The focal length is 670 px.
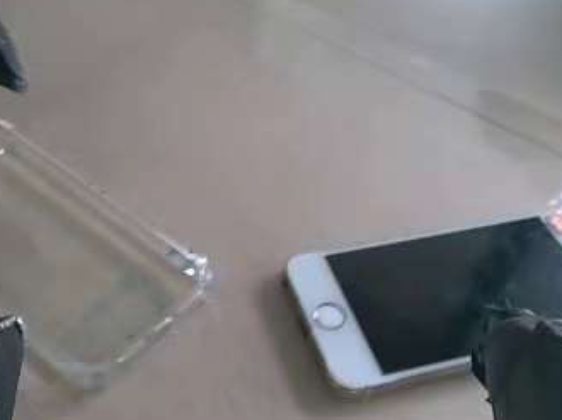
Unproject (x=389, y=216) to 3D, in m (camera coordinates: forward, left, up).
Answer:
(0.261, -0.040, -0.003)

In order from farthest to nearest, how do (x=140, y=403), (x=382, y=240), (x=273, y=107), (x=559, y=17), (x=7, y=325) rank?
(x=559, y=17), (x=273, y=107), (x=382, y=240), (x=140, y=403), (x=7, y=325)

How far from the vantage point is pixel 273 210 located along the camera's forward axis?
25.9 centimetres

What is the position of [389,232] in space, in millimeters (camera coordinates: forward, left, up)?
(256, -39, -9)

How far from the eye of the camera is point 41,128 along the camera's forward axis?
0.28 meters

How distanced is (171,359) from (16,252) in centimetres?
7.2

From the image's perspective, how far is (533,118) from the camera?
309 mm

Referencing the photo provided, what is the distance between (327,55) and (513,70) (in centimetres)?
8.5

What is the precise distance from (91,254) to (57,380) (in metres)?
0.05

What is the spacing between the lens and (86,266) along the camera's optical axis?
0.759ft

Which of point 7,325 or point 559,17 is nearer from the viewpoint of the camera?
point 7,325

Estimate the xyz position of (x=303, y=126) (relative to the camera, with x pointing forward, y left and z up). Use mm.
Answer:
(294, -9, 35)

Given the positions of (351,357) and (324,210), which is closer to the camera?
(351,357)

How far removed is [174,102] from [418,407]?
165 mm

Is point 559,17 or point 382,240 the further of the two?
point 559,17

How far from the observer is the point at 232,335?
218mm

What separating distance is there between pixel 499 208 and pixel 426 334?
71 millimetres

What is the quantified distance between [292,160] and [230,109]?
4.0 centimetres

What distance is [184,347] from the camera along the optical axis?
0.697 ft

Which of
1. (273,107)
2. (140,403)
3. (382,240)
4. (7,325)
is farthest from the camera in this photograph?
(273,107)

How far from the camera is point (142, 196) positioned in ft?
0.84

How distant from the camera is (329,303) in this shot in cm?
22.6

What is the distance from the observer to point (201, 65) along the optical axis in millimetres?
318
